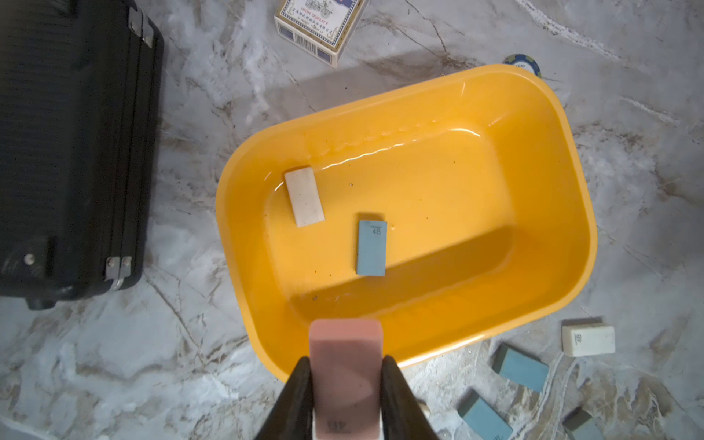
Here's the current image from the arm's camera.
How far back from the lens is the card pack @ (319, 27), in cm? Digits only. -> 20.5
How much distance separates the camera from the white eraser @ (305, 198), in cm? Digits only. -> 20.8
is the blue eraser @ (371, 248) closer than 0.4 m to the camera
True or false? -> true
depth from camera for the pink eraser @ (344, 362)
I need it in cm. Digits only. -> 7.9
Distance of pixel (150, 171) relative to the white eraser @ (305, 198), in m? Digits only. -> 0.132
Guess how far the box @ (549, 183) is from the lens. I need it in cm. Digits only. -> 18.3
